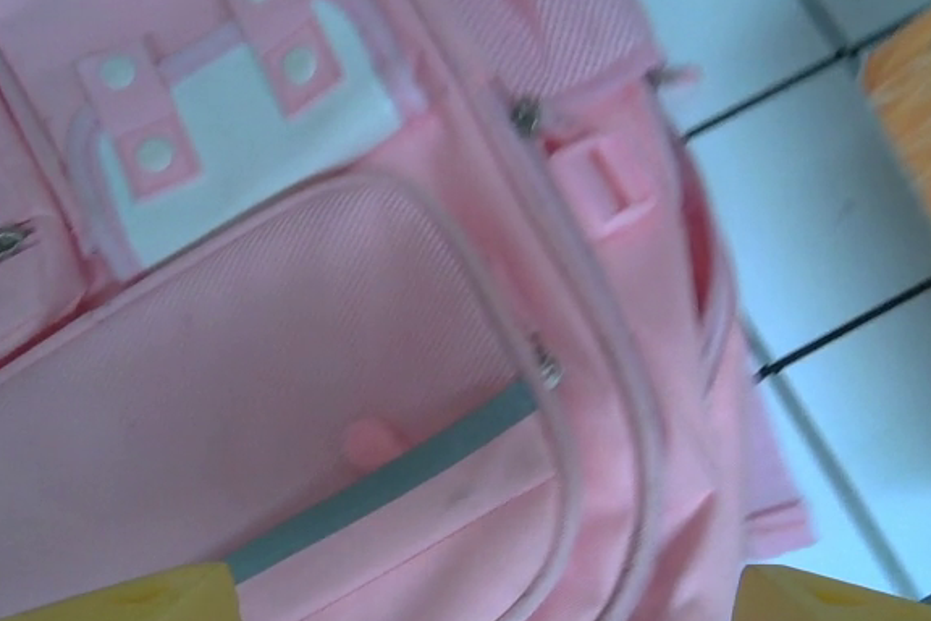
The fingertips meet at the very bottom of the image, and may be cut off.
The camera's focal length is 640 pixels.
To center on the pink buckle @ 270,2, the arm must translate left.
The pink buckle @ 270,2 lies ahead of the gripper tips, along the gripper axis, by 0.17 m.
